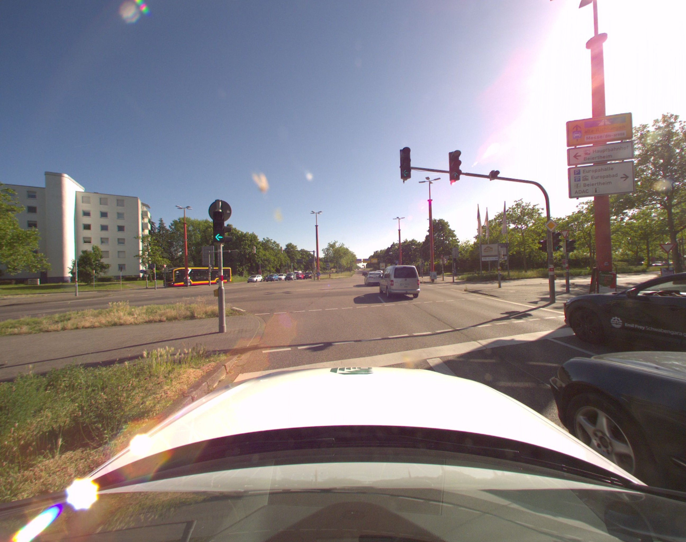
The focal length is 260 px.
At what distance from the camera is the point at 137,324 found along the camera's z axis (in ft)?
27.9

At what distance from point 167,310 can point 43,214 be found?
67.1 metres

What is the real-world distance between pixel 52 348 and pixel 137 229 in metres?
65.8

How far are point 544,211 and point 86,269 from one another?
7048 centimetres

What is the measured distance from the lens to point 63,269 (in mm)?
48025

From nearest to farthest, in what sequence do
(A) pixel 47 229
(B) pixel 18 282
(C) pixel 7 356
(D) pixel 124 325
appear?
1. (C) pixel 7 356
2. (D) pixel 124 325
3. (B) pixel 18 282
4. (A) pixel 47 229

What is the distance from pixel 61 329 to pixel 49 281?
60.3m

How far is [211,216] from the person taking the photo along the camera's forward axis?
22.7ft

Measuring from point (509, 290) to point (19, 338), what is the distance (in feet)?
72.1

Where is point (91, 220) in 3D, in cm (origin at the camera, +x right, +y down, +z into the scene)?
(-5312, -1001, 5312)

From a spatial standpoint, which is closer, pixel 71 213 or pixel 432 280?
pixel 432 280

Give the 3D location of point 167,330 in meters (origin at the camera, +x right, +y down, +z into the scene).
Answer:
(-5.12, 1.71, 7.27)

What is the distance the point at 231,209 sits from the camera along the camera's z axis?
7.06m

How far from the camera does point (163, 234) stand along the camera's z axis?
259 feet

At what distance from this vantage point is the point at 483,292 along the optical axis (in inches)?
625

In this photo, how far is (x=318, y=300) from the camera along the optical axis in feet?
45.5

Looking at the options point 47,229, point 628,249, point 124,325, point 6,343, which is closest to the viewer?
point 6,343

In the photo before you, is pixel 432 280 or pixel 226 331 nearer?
pixel 226 331

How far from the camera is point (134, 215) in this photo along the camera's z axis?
56801 millimetres

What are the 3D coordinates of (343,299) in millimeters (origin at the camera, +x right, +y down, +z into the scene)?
(-213, 1624, 13916)

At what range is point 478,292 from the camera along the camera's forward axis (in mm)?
16558

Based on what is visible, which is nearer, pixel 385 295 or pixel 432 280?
pixel 385 295

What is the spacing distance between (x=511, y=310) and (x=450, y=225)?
6333cm
